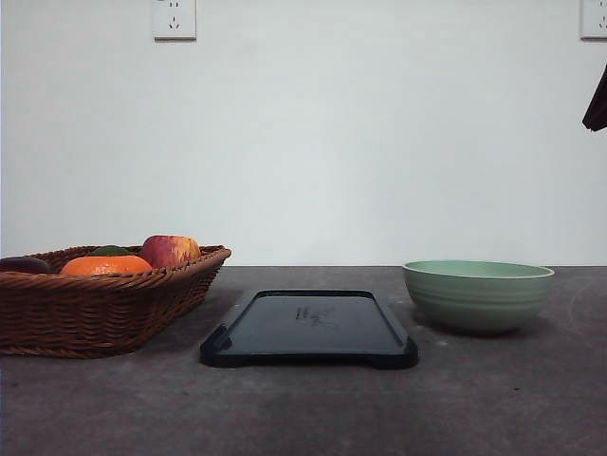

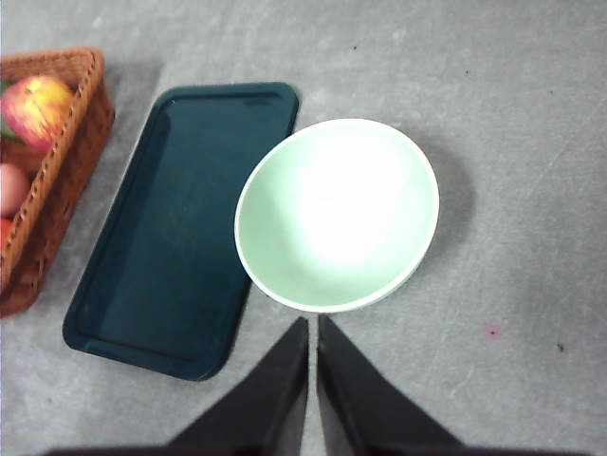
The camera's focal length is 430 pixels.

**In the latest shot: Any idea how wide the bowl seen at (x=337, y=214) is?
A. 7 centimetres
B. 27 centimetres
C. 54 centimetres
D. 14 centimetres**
D

